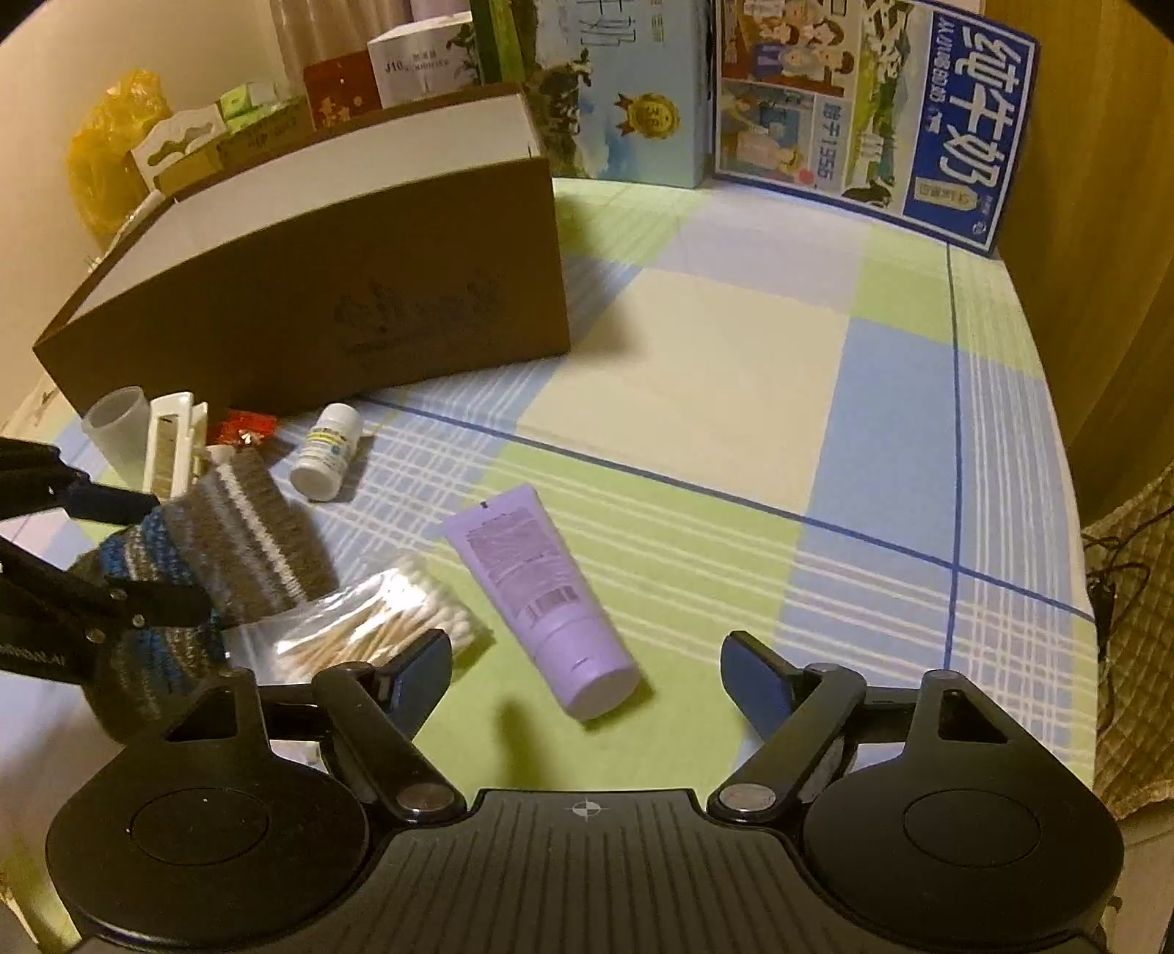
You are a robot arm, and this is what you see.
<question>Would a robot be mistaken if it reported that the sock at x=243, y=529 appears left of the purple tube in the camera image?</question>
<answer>No.</answer>
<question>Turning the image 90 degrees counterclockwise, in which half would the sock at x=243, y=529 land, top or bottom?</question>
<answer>Bottom.</answer>
